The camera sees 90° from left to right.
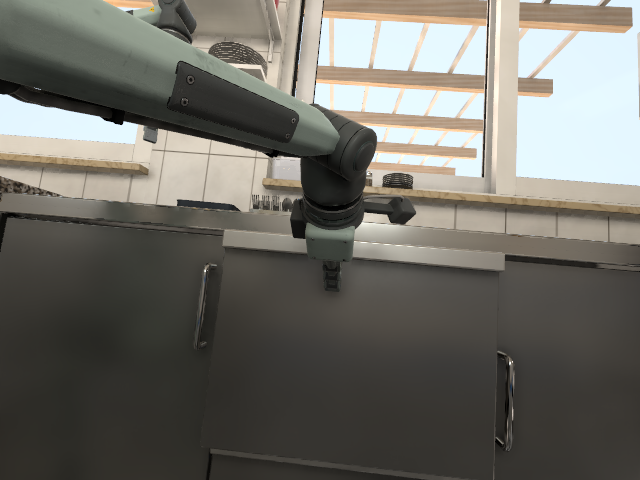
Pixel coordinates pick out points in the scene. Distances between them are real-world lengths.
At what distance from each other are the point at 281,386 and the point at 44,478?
470 mm

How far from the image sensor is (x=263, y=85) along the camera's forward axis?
187 mm

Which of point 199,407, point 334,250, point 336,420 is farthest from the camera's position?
point 199,407

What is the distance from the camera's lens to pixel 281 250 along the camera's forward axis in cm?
49.6

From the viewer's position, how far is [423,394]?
18.77 inches

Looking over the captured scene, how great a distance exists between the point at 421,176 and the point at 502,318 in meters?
1.02

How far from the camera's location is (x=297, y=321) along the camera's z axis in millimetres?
497

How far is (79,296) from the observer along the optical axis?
0.60m

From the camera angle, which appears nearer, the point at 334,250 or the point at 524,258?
the point at 334,250

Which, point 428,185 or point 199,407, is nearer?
point 199,407

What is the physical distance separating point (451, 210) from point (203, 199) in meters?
1.03

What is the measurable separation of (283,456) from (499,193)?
1.34 metres

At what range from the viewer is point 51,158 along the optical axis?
134.1cm

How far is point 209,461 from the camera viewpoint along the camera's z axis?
22.01 inches

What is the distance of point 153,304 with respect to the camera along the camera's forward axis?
59.1cm

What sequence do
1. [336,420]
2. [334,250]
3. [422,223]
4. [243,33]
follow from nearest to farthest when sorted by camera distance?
1. [334,250]
2. [336,420]
3. [422,223]
4. [243,33]

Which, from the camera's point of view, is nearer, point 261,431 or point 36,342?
point 261,431

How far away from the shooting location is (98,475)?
22.00 inches

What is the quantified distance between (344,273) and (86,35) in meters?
0.43

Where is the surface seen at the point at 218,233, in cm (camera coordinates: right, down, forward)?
(-19.9, -1.3, 63.1)

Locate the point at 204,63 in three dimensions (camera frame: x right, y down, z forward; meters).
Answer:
(-0.054, -0.082, 0.151)

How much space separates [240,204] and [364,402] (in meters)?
1.04

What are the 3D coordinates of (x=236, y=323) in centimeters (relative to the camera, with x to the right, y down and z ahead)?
(-12.9, 12.9, 50.0)
